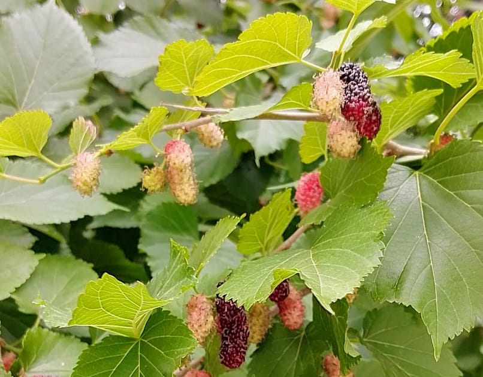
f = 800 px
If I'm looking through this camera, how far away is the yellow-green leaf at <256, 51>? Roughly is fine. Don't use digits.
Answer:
twenty-eight centimetres
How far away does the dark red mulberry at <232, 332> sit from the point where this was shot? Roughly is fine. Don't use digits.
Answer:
twenty-nine centimetres
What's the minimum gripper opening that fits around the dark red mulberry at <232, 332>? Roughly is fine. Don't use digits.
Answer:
one centimetre
